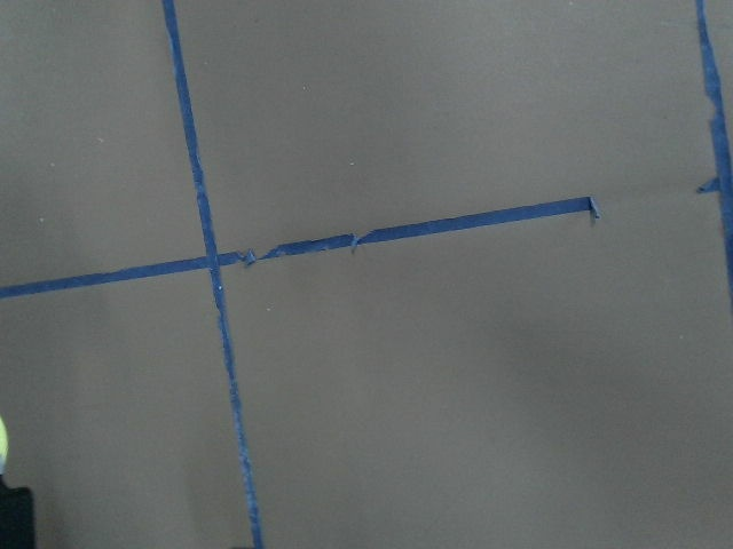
<question>Tell me how far into the scene point [632, 203] sits, measured from the camera. Reply in plain English.</question>
<answer>0.385 meters.</answer>
<question>Need depth of point [325, 170] from the camera. Reply in plain English.</question>
<answer>Roughly 0.425 meters.</answer>
<question>Say the depth of point [338, 217]. Reply in plain English.</question>
<answer>Its depth is about 0.426 meters.</answer>
